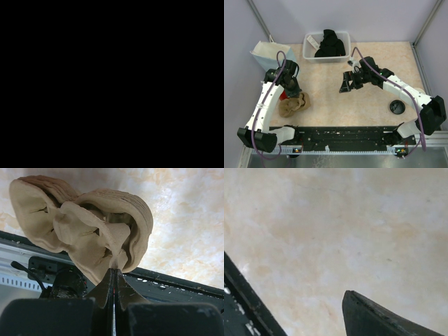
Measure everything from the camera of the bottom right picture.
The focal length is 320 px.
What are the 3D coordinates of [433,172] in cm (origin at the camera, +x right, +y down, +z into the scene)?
(7.8, -6.6, 28.7)

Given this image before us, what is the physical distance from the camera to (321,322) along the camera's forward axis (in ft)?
1.147

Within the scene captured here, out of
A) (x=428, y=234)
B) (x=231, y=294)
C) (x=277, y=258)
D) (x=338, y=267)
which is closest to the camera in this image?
(x=428, y=234)

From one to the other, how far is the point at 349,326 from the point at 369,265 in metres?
0.175

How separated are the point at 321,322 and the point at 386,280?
0.087 metres

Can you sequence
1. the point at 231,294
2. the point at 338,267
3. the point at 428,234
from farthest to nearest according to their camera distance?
1. the point at 231,294
2. the point at 338,267
3. the point at 428,234

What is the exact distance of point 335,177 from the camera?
0.323 m

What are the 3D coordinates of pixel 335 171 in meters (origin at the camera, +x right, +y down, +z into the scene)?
(-0.002, -0.079, 0.321)

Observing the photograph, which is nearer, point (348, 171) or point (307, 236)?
point (348, 171)

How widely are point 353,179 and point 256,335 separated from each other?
0.224 metres

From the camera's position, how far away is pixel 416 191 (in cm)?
29.4

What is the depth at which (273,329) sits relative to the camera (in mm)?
382

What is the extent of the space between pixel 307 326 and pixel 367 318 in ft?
0.808

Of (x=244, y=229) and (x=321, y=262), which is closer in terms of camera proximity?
(x=321, y=262)

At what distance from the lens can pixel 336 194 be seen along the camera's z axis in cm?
32.4

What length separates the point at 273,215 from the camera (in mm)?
359

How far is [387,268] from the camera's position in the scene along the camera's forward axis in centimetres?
31.3

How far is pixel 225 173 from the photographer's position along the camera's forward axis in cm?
38.2

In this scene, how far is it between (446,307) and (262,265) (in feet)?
0.652

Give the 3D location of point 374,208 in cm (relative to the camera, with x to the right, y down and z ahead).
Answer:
(3.4, -4.1, 31.1)

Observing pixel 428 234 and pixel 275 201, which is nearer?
pixel 428 234

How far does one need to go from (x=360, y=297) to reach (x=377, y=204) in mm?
182

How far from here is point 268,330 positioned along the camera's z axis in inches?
15.22
